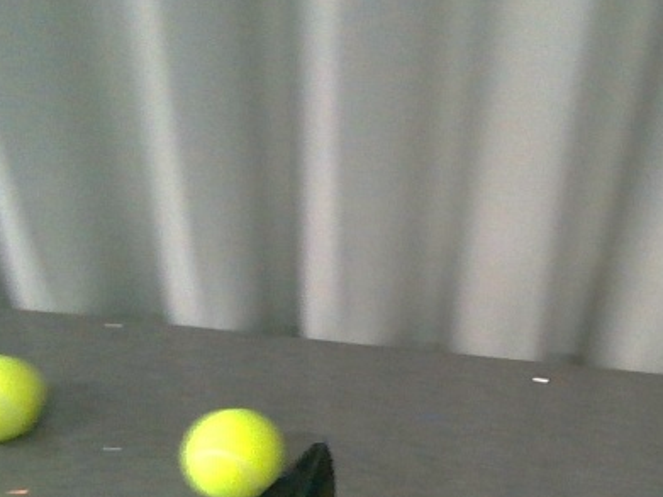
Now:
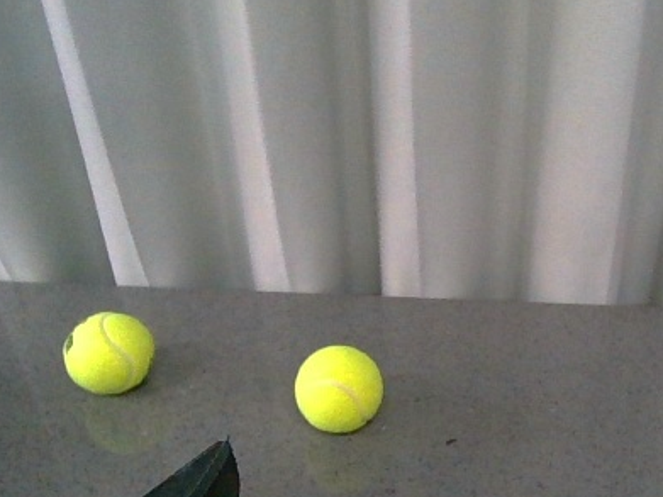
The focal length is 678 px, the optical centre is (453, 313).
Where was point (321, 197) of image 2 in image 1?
[240, 232]
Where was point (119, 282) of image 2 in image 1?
[19, 305]
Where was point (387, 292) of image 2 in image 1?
[306, 334]
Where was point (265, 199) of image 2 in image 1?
[180, 231]
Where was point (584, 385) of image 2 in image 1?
[495, 454]
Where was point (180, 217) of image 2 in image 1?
[90, 241]
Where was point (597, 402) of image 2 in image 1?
[506, 475]
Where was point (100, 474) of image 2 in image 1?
out of view
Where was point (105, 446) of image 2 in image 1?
out of view
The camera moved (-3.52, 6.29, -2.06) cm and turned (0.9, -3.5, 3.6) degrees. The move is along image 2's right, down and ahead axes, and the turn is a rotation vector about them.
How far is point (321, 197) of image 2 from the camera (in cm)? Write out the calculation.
Same point in image 1: (240, 232)
Lens distortion: small
Corrected for the turn = (240, 232) rotated by (-0.9, 3.5, -3.6) degrees = (281, 256)
Parallax in y = 256 − 197 = 59 px
Pixels from centre = 256 − 313 = -57 px
Depth = (focal length × move down − pixels from centre × move ahead) ÷ parallax = (678 × 6.29 − (-57) × (-2.06)) ÷ 59 = (4264.62 − 117.42) ÷ 59 = 4147.2 ÷ 59 = 70.3 cm
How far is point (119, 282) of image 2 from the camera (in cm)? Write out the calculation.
Same point in image 1: (19, 305)
Lens distortion: small
Corrected for the turn = (19, 305) rotated by (-0.9, 3.5, -3.6) degrees = (76, 341)
Parallax in y = 341 − 282 = 59 px
Pixels from centre = 341 − 313 = 28 px
Depth = (focal length × move down − pixels from centre × move ahead) ÷ parallax = (678 × 6.29 − 28 × (-2.06)) ÷ 59 = (4264.62 − (-57.68)) ÷ 59 = 4322.3 ÷ 59 = 73.3 cm
